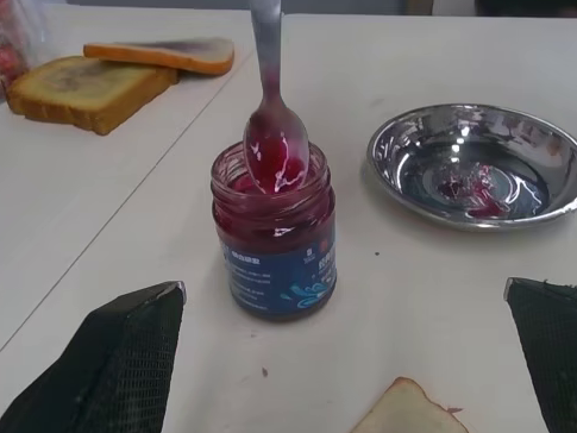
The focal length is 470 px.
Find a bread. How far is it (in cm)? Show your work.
Location: (95, 95)
Opposite edges: (12, 85), (146, 103)
Apparent span = √((146 - 12)² + (103 - 85)²) = 135 px
Real span ≈ 12.7 cm
Distance = focal length × real span / apparent span = 470 × 12.7 / 135 = 44.2 cm
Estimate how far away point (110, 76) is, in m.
0.433
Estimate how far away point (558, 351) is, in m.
0.082
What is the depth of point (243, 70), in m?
0.479
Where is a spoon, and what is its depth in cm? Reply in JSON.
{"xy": [277, 155], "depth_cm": 19.9}
